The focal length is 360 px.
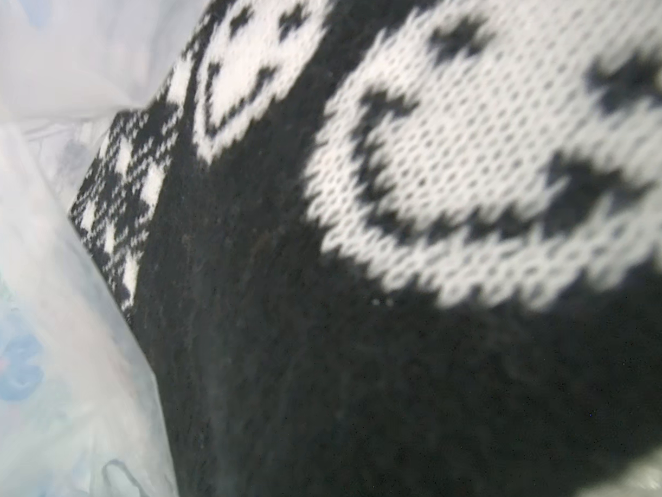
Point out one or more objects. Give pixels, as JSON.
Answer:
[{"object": "knit blanket", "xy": [470, 229]}]

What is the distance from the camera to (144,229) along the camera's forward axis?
20.5cm

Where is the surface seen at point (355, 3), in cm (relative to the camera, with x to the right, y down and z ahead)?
(0.6, -6.4, 10.8)

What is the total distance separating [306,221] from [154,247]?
5.16 inches

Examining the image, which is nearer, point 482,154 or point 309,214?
point 482,154

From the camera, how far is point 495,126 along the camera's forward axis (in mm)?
73

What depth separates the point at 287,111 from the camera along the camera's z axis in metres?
0.12

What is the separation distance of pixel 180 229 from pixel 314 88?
93mm

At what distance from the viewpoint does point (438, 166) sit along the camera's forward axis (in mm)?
77

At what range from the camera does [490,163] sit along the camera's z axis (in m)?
0.07

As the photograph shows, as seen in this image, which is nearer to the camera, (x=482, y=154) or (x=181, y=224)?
(x=482, y=154)

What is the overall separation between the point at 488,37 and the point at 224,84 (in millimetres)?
108

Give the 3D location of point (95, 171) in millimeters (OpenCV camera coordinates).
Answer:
(-204, -62, 300)

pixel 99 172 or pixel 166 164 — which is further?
pixel 99 172

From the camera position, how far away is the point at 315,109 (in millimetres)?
107

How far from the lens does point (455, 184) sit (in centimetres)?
7.4

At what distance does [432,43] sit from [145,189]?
0.597 feet

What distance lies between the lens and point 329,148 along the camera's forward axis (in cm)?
9.8
